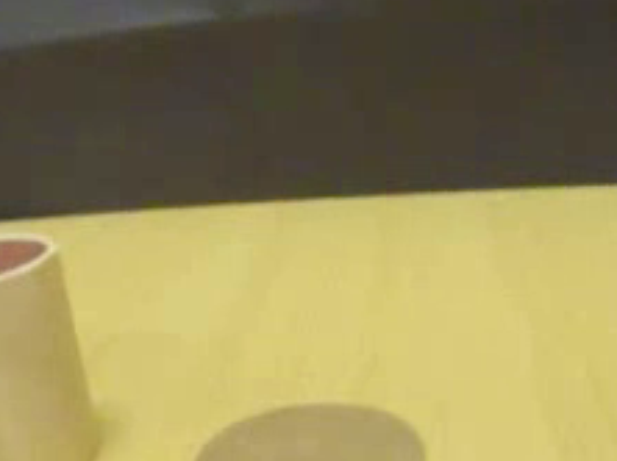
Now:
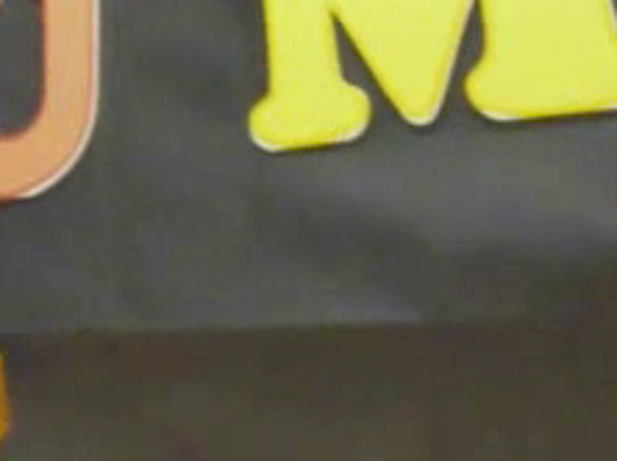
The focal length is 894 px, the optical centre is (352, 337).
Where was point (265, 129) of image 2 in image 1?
out of view
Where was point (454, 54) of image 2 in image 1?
out of view
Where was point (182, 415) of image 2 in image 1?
out of view
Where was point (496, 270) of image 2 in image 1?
out of view
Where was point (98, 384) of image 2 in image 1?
out of view
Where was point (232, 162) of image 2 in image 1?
out of view
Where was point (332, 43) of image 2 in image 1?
out of view
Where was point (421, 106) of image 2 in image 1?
out of view
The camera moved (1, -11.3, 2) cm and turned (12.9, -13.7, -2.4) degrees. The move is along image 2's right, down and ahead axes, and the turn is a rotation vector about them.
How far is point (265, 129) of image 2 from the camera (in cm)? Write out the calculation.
Match in image 1: out of view, so can't triangulate
Depth by eye ≈ 77.9 cm
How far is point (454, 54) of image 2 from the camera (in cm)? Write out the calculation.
Match in image 1: out of view, so can't triangulate
Depth by eye ≈ 70.5 cm
